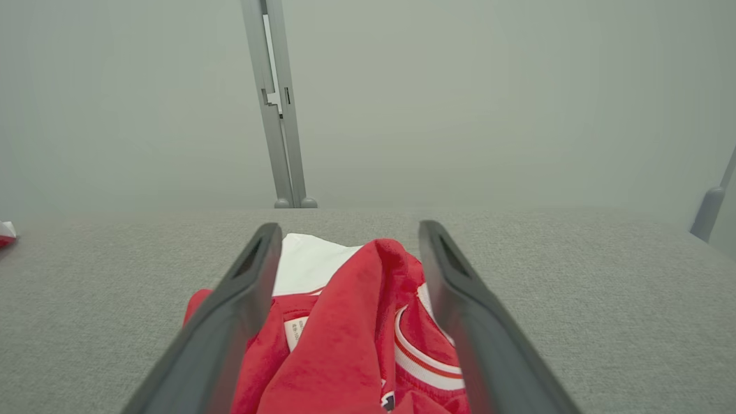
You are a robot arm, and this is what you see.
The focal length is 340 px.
Q1. Determine whether the point at (604, 122) is positioned farther from the camera than the shirt at (343, 345).
A1. Yes.

Q2. Estimate, in the real 3D scene, the distance from the point at (119, 5) to the shirt at (343, 345). Use centimetres.
A2. Measured in 3D, the distance from the point at (119, 5) to the shirt at (343, 345) is 82.7 centimeters.

Q3. Please verify whether the lens is less than 10 centimeters from the point at (354, 274).
A3. No.

Q4. What is the true 3D distance from the point at (198, 239) to the point at (348, 380)? Use centimetres.
A4. The segment joining the point at (198, 239) and the point at (348, 380) has a length of 29.9 centimeters.

Q5. Depth to the point at (198, 47), please. Use centimetres.
A5. As far as I can tell, the point at (198, 47) is 67.9 centimeters from the camera.

Q6. Which has more distance from the camera: the point at (119, 5) or the point at (198, 239)?
A6. Of the point at (198, 239) and the point at (119, 5), the one sitting further away is the point at (119, 5).

